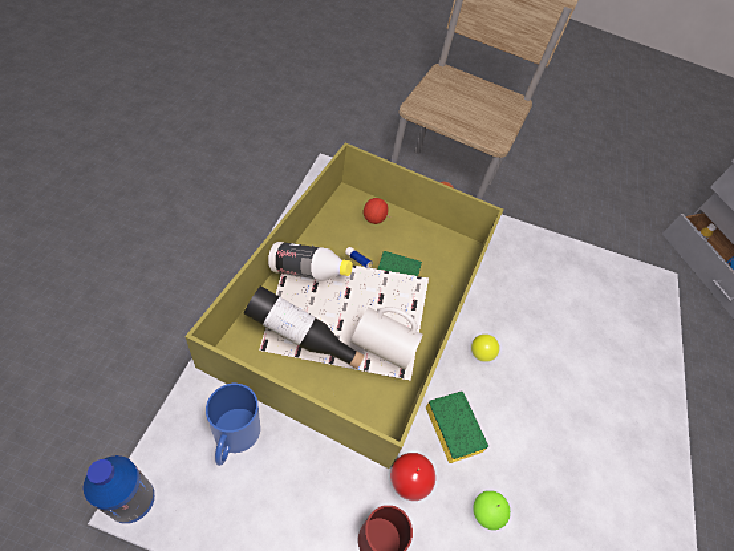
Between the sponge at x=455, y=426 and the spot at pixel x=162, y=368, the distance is 110.4 cm.
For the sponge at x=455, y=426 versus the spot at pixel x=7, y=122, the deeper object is the spot at pixel x=7, y=122.
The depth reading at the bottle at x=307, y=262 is 94.0 cm.
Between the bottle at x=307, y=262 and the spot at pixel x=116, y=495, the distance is 48.1 cm.
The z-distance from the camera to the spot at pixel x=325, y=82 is 268.2 cm.
